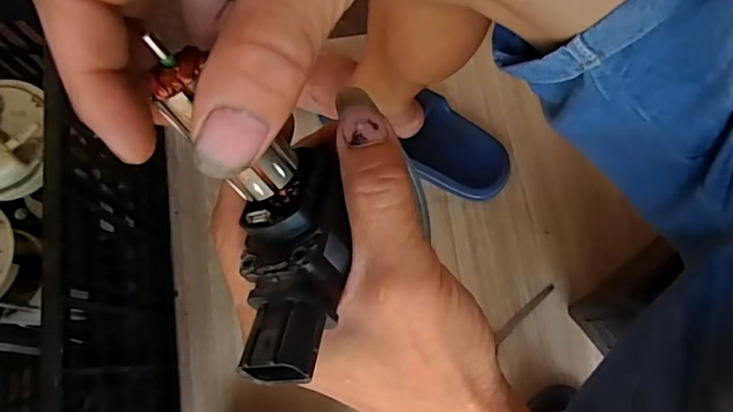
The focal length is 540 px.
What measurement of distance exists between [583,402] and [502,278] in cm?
30.2

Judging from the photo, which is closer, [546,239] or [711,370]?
[711,370]

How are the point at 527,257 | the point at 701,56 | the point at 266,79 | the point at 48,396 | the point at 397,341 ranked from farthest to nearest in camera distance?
the point at 527,257
the point at 48,396
the point at 701,56
the point at 397,341
the point at 266,79

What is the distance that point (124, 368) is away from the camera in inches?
21.72

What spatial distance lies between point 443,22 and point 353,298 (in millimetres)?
292

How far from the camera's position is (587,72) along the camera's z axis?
0.352 metres

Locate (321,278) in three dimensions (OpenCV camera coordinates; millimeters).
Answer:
(-14, 23, 170)

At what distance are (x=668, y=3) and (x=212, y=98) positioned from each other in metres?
0.288

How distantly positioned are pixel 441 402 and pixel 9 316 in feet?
1.783

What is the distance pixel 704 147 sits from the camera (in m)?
0.391

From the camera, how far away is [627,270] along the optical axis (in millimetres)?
699

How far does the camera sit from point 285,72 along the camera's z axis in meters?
0.135

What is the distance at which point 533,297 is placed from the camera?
0.706m

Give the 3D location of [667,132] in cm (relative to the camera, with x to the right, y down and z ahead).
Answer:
(22.2, -5.4, 39.0)

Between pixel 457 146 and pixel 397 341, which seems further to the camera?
pixel 457 146

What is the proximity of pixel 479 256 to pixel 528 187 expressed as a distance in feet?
0.403

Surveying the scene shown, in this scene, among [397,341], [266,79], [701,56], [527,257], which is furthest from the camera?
[527,257]

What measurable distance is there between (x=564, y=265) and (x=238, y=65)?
0.669 metres

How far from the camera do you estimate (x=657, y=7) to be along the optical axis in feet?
1.009

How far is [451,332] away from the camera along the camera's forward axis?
0.584 ft

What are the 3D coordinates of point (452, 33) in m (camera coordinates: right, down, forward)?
(0.069, -0.138, 0.430)

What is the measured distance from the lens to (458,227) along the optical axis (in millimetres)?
736

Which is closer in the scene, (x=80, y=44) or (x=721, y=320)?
(x=80, y=44)
